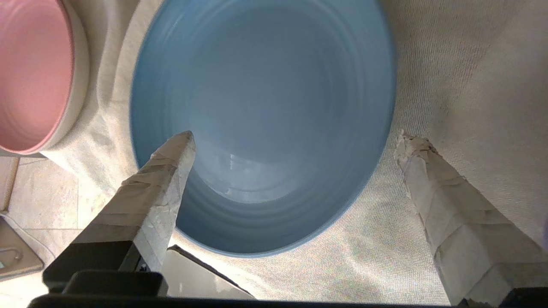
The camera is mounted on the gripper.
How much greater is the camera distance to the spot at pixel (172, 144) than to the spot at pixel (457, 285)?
40 millimetres
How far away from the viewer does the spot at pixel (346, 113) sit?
146 millimetres
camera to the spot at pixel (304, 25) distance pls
154 millimetres
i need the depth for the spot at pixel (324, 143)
155 millimetres
